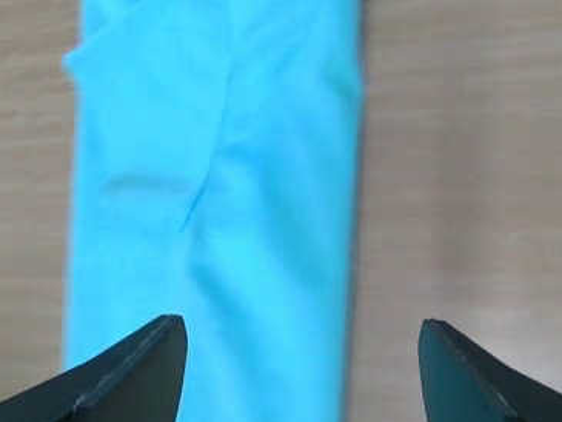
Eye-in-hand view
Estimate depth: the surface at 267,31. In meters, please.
0.374
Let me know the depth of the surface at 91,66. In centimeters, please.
43.5
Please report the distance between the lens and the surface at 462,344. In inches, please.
4.7
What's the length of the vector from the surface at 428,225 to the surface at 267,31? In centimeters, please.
15.3
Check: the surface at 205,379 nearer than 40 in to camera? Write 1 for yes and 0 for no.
1
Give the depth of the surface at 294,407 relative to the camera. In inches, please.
14.1
